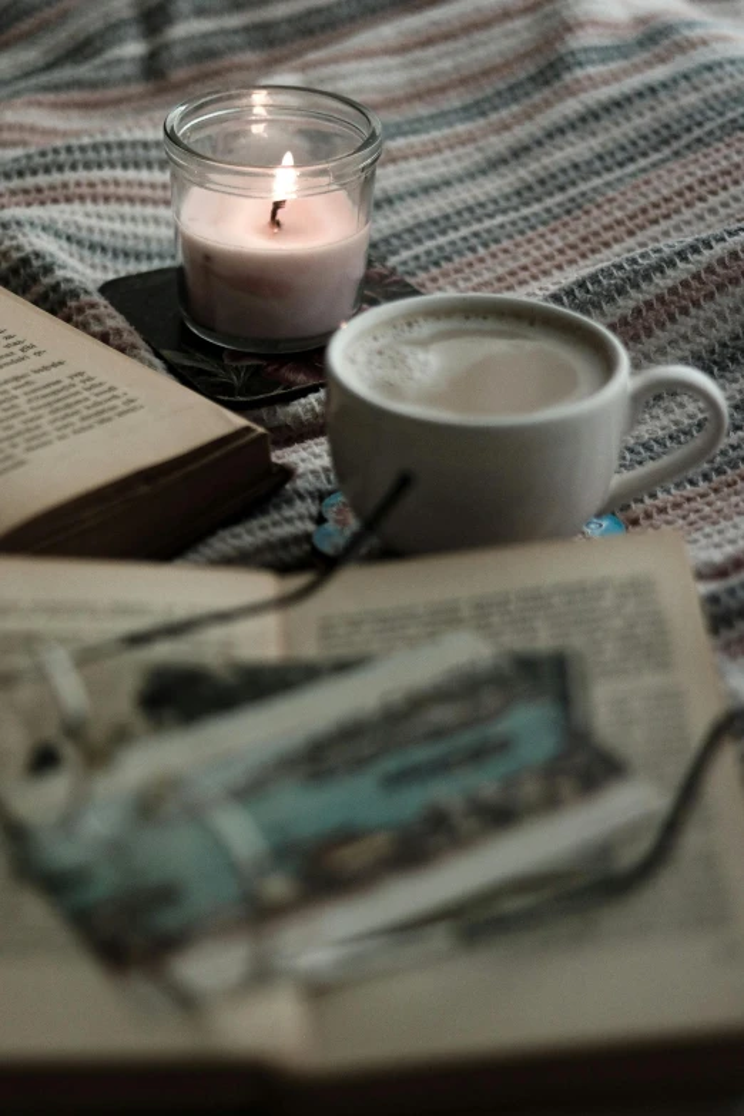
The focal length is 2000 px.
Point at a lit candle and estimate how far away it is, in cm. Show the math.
Position in the image: (271, 214)
Edges: (265, 351), (277, 89)
Apparent size = sqrt((277 - 265)^2 + (351 - 89)^2) = 262 px
Physical size: about 9.6 cm
Distance from the camera = focal length * physical size / apparent size = 2000 * 9.6 / 262 = 73.3 cm
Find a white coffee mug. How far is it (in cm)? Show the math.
Position in the image: (500, 449)
Edges: (332, 443), (726, 429)
Apparent size = sqrt((726 - 332)^2 + (443 - 429)^2) = 394 px
Physical size: about 11.4 cm
Distance from the camera = focal length * physical size / apparent size = 2000 * 11.4 / 394 = 57.9 cm
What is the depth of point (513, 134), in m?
0.884
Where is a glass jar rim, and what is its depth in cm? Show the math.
Position in the image: (225, 166)
Edges: (163, 128), (379, 134)
Apparent size = sqrt((379 - 163)^2 + (134 - 128)^2) = 216 px
Physical size: about 7.9 cm
Distance from the camera = focal length * physical size / apparent size = 2000 * 7.9 / 216 = 73.1 cm
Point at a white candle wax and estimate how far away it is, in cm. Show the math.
Position in the image: (271, 264)
Edges: (183, 258), (364, 270)
Apparent size = sqrt((364 - 183)^2 + (270 - 258)^2) = 181 px
Physical size: about 6.6 cm
Distance from the camera = focal length * physical size / apparent size = 2000 * 6.6 / 181 = 72.9 cm
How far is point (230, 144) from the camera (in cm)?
77.9
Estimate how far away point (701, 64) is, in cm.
87.9
